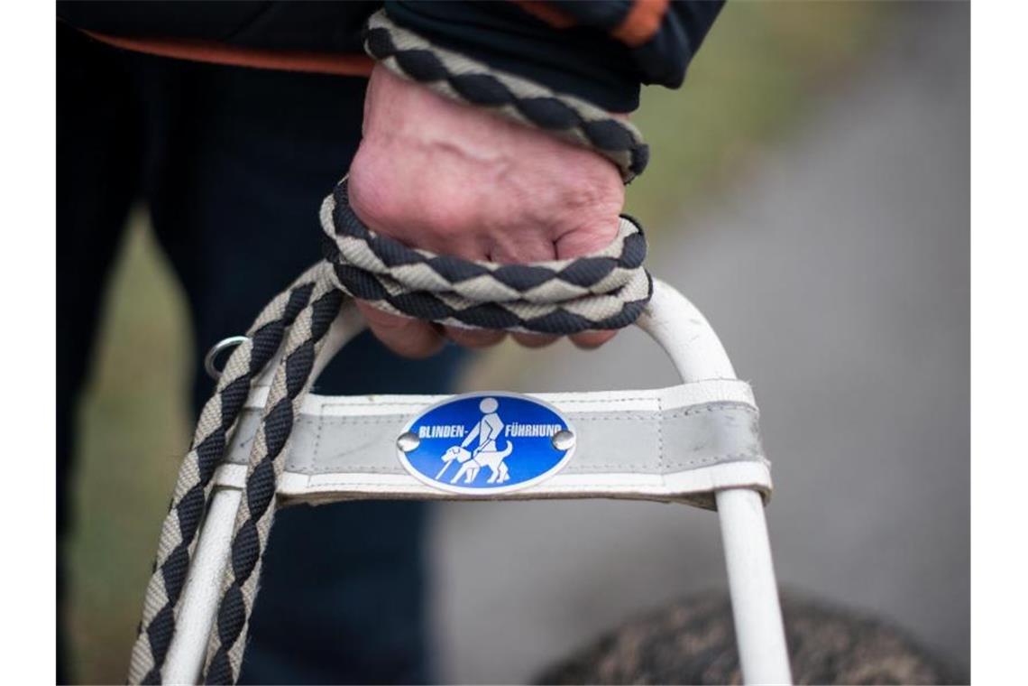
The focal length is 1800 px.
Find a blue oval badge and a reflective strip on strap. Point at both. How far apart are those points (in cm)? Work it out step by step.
Blue oval badge: pixel (487, 442), depth ~ 60.3 cm
Reflective strip on strap: pixel (599, 466), depth ~ 59.1 cm
Difference across the image ~ 3.7 cm
Depth difference = 60.3 - 59.1 = 1.2 cm
Straight-line distance = sqrt(difference across the image**2 + depth difference**2) = sqrt(3.7**2 + 1.2**2) = 3.9 cm
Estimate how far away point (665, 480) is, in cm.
58.5
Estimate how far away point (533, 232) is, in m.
0.613
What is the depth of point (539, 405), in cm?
60.6
